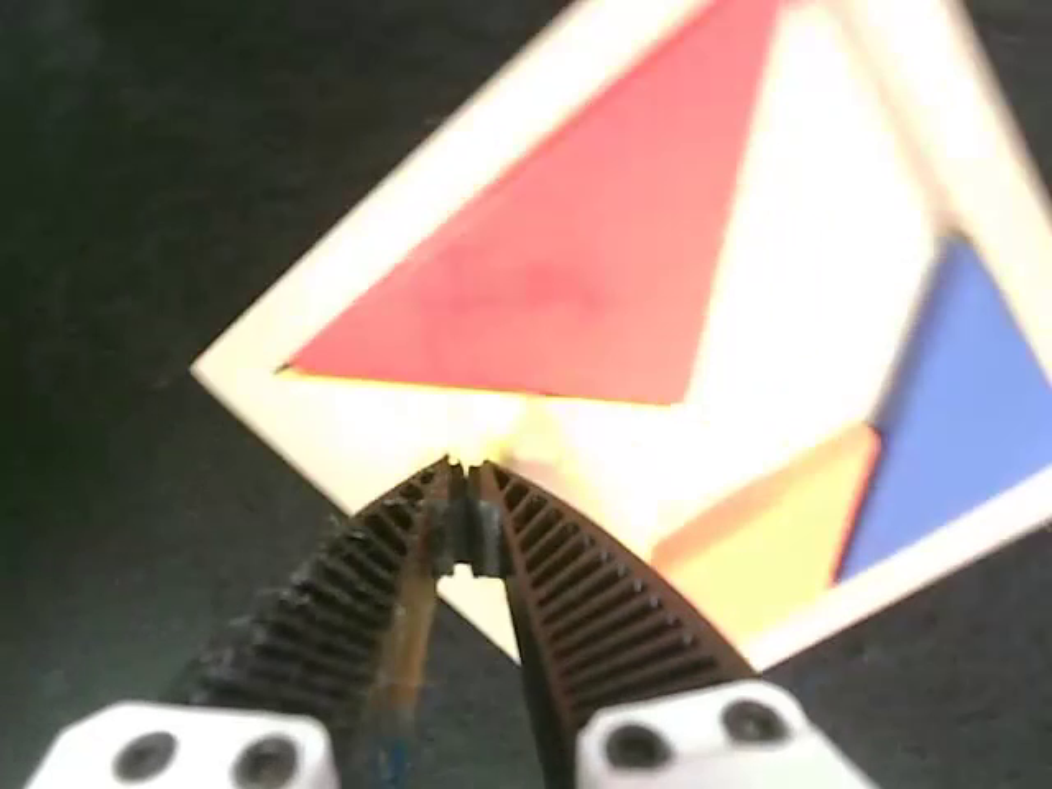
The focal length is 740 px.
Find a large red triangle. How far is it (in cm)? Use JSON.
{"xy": [559, 263], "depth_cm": 11.9}
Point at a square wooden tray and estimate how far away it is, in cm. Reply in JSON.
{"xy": [314, 421], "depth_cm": 13.4}
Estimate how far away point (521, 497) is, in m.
0.121
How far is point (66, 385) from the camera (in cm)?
13.3
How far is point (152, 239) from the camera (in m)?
0.120
